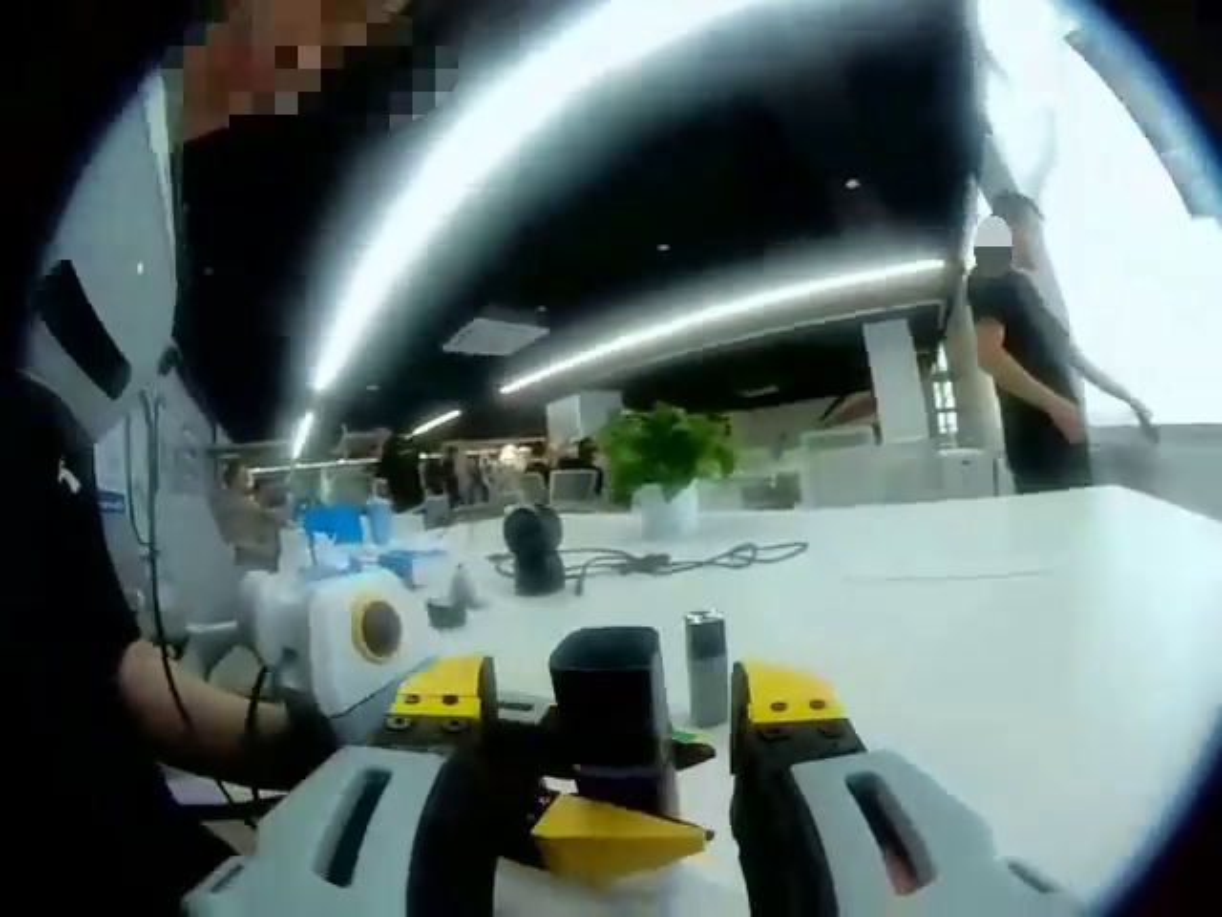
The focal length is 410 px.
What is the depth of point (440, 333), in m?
3.577
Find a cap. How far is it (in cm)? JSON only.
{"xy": [611, 703], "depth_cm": 8.5}
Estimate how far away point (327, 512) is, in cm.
108.8
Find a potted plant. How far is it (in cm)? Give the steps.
Pixel: (665, 459)
Opposite edges: (609, 481), (735, 456)
Span in the image = √((735 − 609)² + (481 − 456)²) = 128 px
Real span ≈ 28.8 cm
Distance = focal length × real span / span in the image = 410 × 28.8 / 128 = 92.2 cm
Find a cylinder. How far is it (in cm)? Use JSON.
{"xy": [707, 667], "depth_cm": 22.6}
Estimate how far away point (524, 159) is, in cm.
171.5
